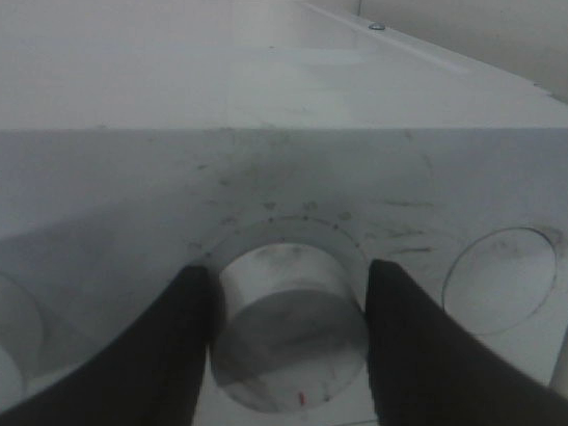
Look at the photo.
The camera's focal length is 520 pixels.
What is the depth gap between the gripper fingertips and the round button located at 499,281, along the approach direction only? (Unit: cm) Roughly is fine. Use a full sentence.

Along the tool axis, the round button located at 499,281 sits beyond the tool tip by 2cm.

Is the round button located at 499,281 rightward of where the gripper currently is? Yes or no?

yes

